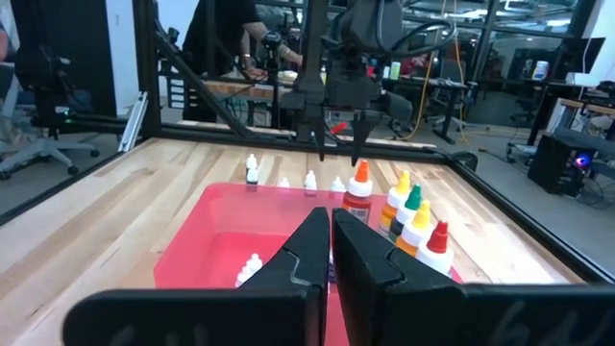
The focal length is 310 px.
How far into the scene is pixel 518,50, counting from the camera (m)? Its depth is about 4.104 meters.
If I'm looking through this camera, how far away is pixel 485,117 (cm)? Pixel 485,117 sits about 452.6 centimeters away.
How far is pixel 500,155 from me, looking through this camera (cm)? The camera is 398.5 centimeters from pixel 500,155.
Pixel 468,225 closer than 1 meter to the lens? yes
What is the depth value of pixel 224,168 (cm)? That's 61.7 centimeters.
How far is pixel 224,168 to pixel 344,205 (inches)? 12.6 inches
